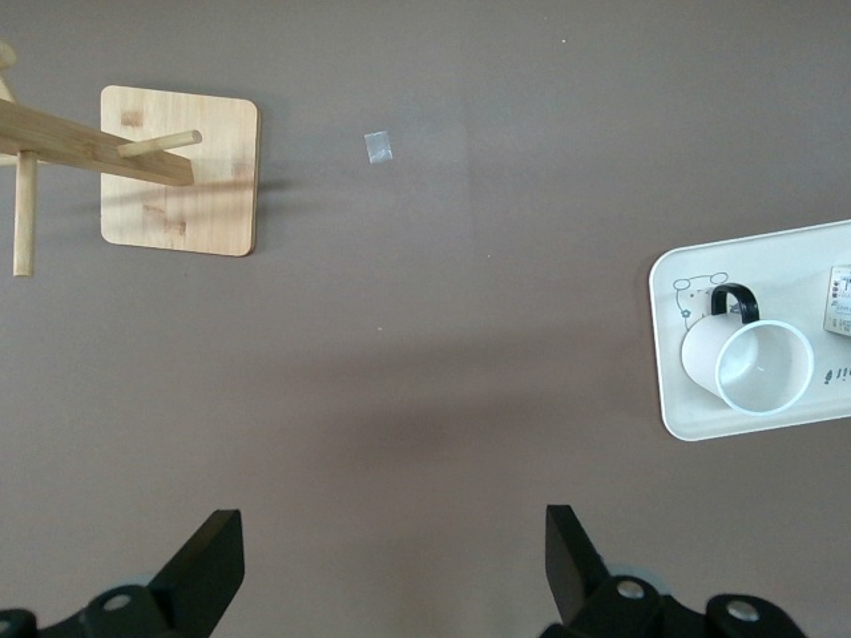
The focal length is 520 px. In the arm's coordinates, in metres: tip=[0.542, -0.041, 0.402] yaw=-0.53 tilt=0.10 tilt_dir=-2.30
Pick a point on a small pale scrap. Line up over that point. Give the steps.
Small pale scrap: at (379, 152)
Spot straight below the gripper: (427, 314)
Error right in the image ~ -0.047 m
Error up in the image ~ 0.173 m
Image right, in the arm's axes = (cos(yaw), sin(yaw)) = (cos(-0.53), sin(-0.53)) = (0.863, -0.506)
Image up, in the arm's axes = (-sin(yaw), cos(yaw)) = (0.506, 0.863)
Move = error right * image right + error up * image up = -0.047 * (0.863, -0.506) + 0.173 * (0.506, 0.863) = (0.047, 0.173) m
New position = tip + move = (0.542, -0.041) + (0.047, 0.173) = (0.589, 0.132) m
Length of the move = sqrt(0.047**2 + 0.173**2) = 0.179 m
Already lined up (within 0.02 m)? 0.179 >= 0.02, so no
